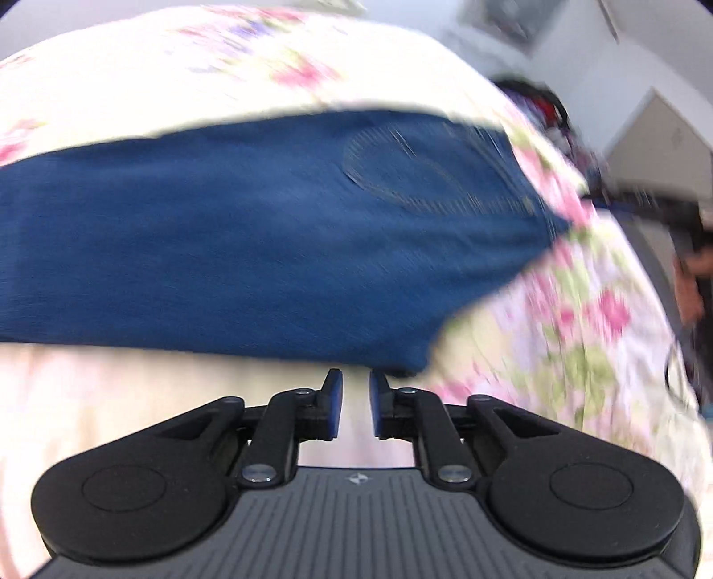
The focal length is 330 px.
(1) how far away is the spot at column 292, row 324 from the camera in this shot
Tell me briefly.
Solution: It's about 21.0 centimetres away.
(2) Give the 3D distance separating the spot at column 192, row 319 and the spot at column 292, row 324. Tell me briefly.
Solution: ~6.6 centimetres
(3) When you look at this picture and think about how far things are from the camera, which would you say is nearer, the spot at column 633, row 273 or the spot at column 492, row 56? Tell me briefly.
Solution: The closer one is the spot at column 633, row 273.
